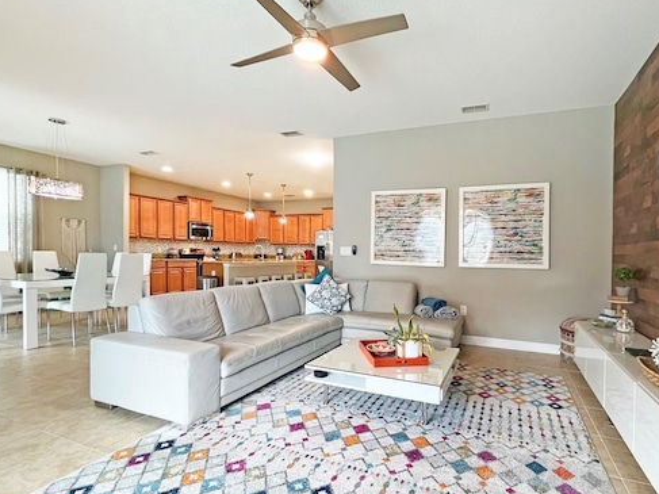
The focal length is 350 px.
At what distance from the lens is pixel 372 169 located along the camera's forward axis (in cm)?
494

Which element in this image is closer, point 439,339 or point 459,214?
point 439,339

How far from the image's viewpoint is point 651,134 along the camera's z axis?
2.61m

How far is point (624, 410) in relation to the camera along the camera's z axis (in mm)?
1697

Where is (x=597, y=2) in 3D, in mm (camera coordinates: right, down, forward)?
(1706, -1544, 2194)

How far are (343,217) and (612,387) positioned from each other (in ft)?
12.4

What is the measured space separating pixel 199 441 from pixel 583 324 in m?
3.07

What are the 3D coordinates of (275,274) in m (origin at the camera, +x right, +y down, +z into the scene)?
(-1.09, 0.60, 7.55)

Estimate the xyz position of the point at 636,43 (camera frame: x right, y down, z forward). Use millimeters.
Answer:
(2332, -1529, 2574)

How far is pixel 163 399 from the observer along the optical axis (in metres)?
2.35

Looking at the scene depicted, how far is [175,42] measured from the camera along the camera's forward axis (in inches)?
116

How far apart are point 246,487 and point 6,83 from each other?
448cm

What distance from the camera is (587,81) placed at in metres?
3.18

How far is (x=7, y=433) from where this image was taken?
90.8 inches

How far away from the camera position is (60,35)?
2.97 metres

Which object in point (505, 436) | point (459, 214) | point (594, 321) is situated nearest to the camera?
point (505, 436)

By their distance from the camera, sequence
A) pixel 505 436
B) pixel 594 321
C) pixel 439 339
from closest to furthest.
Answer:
1. pixel 505 436
2. pixel 594 321
3. pixel 439 339

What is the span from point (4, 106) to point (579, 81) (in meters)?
6.18

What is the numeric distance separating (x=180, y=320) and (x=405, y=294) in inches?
101

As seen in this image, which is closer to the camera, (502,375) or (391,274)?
(502,375)

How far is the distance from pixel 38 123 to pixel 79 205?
2316 millimetres

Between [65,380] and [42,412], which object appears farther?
[65,380]

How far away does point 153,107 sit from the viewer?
4.31 metres
